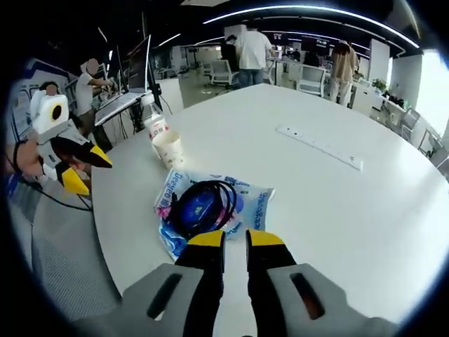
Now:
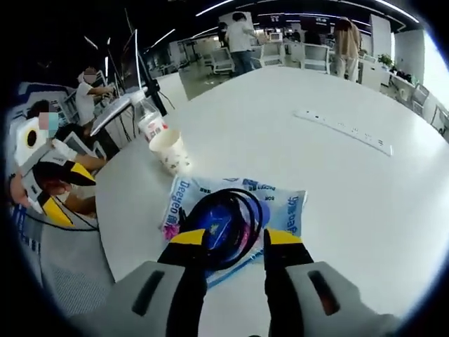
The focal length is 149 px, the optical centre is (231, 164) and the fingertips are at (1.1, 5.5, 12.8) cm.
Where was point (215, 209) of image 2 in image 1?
[200, 196]
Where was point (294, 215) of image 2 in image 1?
[261, 205]
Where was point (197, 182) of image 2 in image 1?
[188, 175]
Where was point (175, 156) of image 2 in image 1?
[173, 153]
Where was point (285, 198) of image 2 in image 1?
[257, 193]
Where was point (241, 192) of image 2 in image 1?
[223, 183]
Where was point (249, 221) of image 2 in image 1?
[226, 204]
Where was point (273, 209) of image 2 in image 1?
[246, 201]
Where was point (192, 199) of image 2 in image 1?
[183, 187]
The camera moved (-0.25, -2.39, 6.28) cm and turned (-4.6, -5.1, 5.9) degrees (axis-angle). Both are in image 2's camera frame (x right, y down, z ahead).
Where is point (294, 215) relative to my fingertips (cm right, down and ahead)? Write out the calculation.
In image 1: (261, 205)
Lens distortion: too large to triangulate
Estimated depth ≈ 16.8 cm
Right of the camera ≈ 7.9 cm
Down from the camera ≈ 6.5 cm
From the fingertips = (right, down, depth) - fingertips = (7.9, 6.5, 16.8) - (1.1, 5.5, 12.8) = (6.8, 1.0, 4.0) cm
Is that point where the fingertips would close? no
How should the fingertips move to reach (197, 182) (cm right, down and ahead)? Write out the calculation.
In image 1: (188, 175)
Lens distortion: small
Corrected for the turn = (188, 175) rotated by (4.6, 5.1, -5.9) degrees = (203, 167)
Shift in y = 167 - 182 = -15 px
Pixels from centre = 167 - 164 = 3 px
Depth = (focal length · move down - pixels from centre · move ahead) / shift = (149 · (-2.39) - 3 · 6.28) / (-15) = (-356.11 - 18.84) / (-15) = -374.95 / (-15) = 25.0 cm
Right of the camera ≈ -5.9 cm
Down from the camera ≈ 3.2 cm
From the fingertips = (right, down, depth) - fingertips = (-5.9, 3.2, 25.0) - (1.1, 5.5, 12.8) = (-7.0, -2.3, 12.2) cm
Is that point where the fingertips would close? no
